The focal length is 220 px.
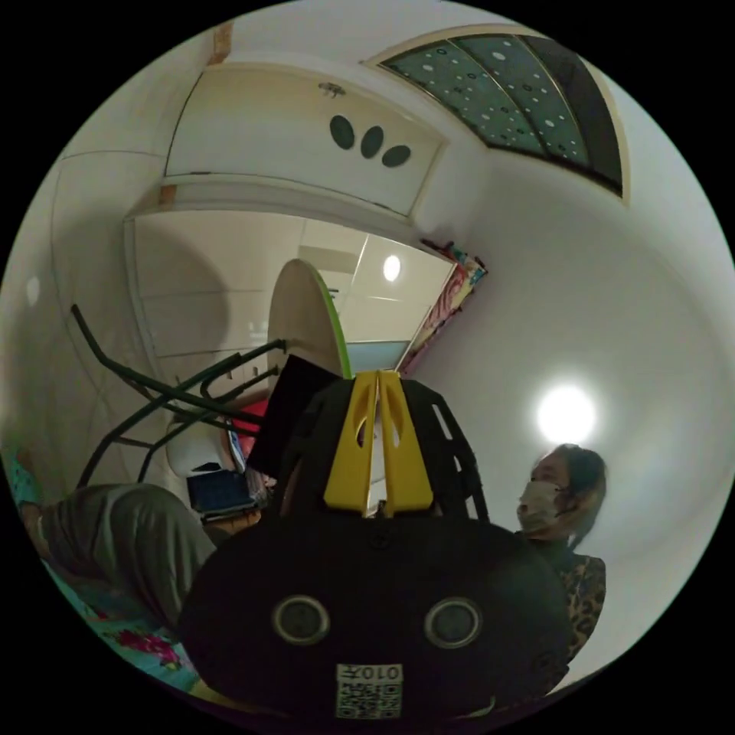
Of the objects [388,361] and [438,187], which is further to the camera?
[388,361]

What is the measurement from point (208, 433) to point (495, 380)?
262.6 cm

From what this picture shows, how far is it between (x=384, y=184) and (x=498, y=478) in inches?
125.82

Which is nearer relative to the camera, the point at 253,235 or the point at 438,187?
the point at 253,235

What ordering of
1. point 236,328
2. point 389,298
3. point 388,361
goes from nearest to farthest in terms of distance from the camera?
point 236,328, point 389,298, point 388,361

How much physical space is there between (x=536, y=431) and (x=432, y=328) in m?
1.578

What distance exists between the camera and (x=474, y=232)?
1.817 metres

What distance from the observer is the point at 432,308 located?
76.47 inches

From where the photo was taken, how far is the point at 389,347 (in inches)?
85.88

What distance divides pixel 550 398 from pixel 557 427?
0.305 meters

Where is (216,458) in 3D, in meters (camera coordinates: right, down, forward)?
(-1.106, 0.597, 1.258)

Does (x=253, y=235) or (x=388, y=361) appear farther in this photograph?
(x=388, y=361)

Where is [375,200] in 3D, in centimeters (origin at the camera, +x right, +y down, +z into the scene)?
(4.6, -130.8, 129.4)

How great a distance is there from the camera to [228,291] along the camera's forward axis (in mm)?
945

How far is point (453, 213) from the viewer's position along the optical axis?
5.407 ft

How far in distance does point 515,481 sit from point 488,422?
80.5 cm

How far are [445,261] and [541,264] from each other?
3.135 feet

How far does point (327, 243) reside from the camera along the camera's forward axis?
1.026 m

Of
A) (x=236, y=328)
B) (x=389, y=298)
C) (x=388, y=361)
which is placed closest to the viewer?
(x=236, y=328)

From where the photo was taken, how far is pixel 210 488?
4.407 ft

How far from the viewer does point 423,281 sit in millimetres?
1599

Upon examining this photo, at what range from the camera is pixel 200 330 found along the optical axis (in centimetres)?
100.1

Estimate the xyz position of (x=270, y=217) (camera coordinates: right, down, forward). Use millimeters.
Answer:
(-455, -729, 770)
